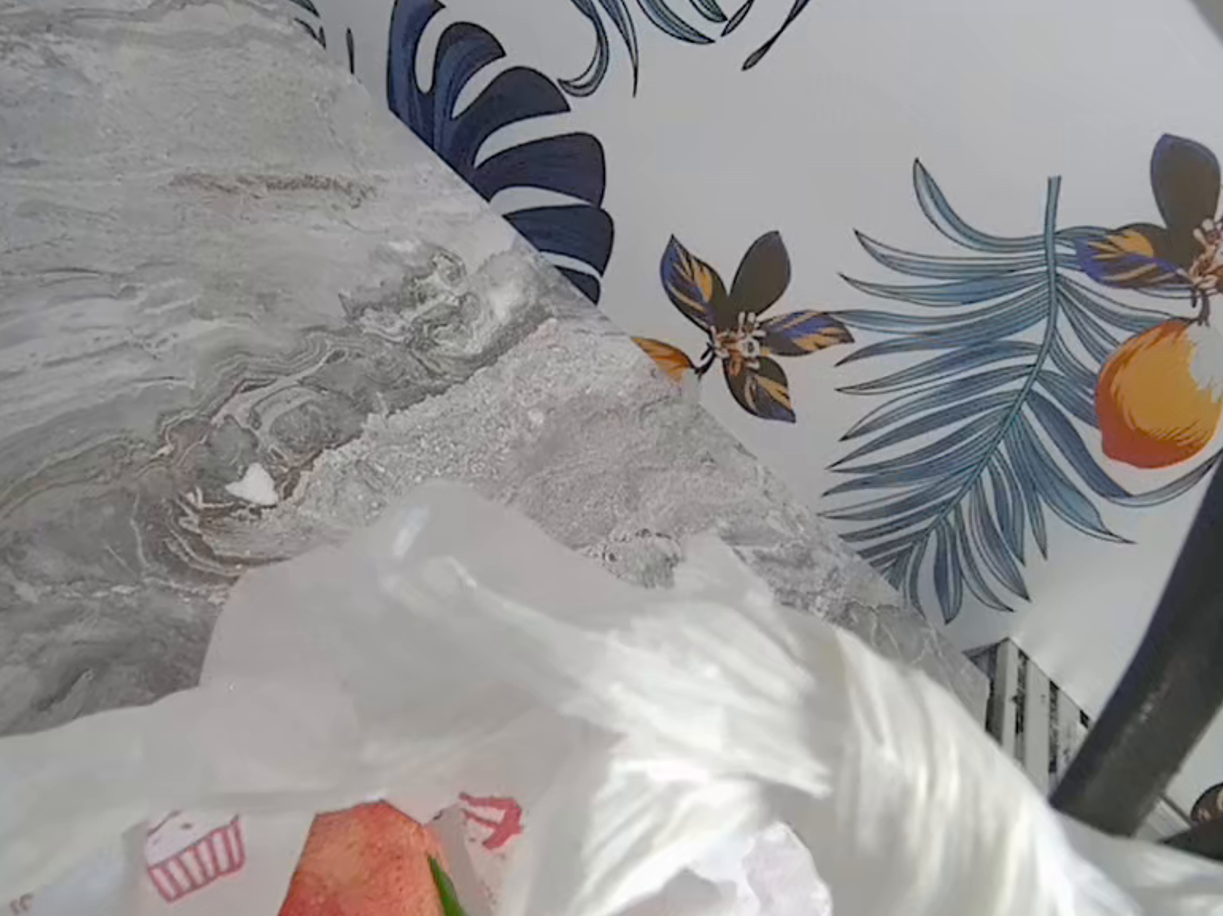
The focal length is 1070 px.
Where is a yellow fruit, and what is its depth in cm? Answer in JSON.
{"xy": [1161, 396], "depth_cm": 61.6}
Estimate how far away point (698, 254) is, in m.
0.681
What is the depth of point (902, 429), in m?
0.687
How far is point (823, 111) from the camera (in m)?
0.611
